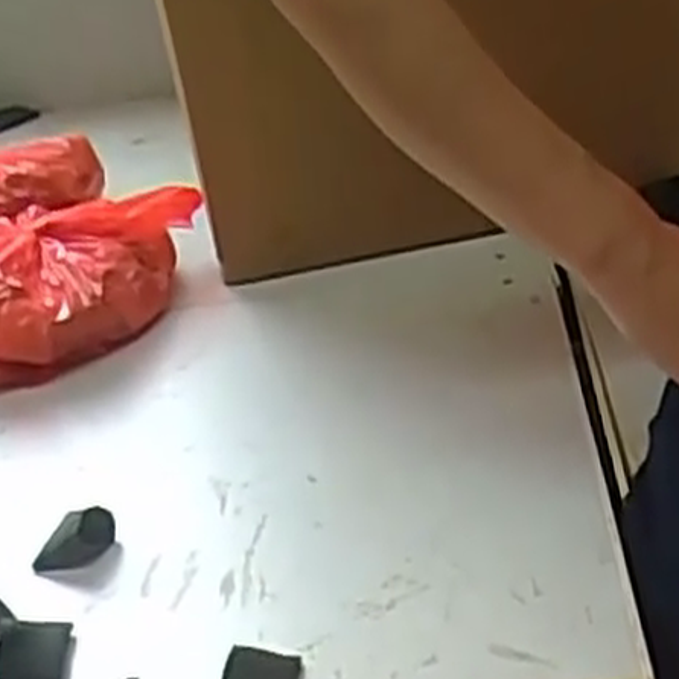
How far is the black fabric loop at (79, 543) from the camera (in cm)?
68.1
